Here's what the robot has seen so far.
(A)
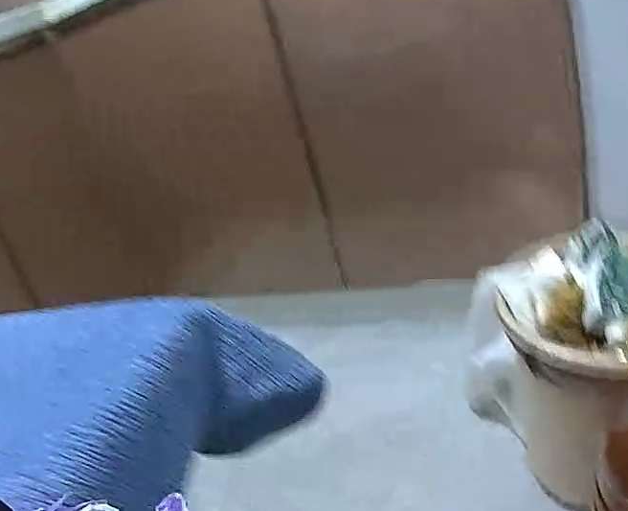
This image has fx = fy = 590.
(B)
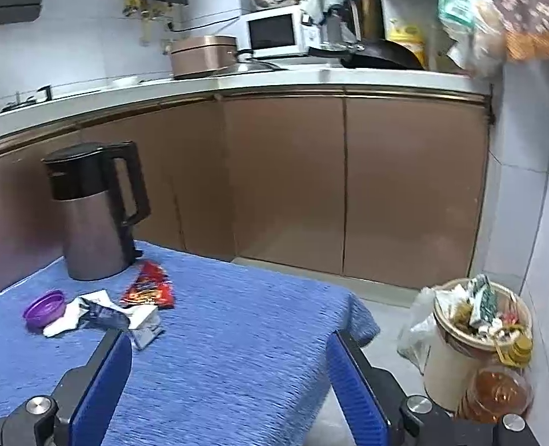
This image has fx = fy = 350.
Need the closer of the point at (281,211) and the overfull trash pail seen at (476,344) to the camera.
overfull trash pail seen at (476,344)

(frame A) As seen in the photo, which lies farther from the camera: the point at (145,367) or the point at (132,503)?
point at (145,367)

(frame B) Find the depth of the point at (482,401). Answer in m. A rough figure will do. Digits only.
0.55

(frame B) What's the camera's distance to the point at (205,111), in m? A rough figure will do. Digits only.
1.12

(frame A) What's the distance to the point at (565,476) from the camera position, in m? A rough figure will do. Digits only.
0.64

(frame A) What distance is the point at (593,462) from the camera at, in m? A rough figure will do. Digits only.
0.58

